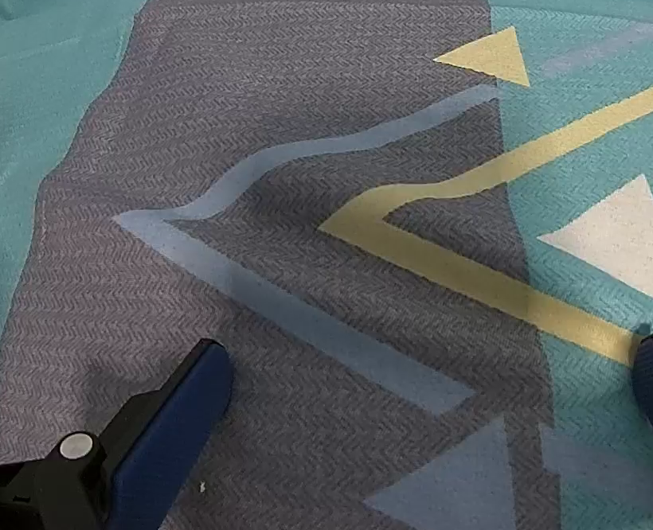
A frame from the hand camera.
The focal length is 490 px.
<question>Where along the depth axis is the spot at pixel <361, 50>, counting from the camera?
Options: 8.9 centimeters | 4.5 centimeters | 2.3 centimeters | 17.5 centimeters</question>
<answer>17.5 centimeters</answer>
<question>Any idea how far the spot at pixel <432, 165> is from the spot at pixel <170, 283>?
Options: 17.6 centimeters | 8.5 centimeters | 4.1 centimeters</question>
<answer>8.5 centimeters</answer>
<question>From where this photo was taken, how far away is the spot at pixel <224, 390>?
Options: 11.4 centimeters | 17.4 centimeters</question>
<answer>11.4 centimeters</answer>
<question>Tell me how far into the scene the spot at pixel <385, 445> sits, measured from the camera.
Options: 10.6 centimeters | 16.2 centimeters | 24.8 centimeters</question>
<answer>10.6 centimeters</answer>
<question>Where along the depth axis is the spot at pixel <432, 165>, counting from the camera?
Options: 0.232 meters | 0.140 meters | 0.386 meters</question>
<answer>0.140 meters</answer>
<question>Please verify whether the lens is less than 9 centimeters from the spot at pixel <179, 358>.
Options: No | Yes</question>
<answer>No</answer>
